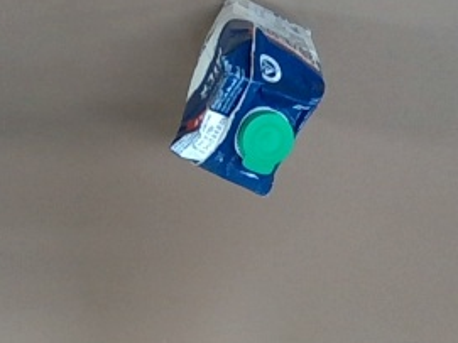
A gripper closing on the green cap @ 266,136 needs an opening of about 1.3 in.
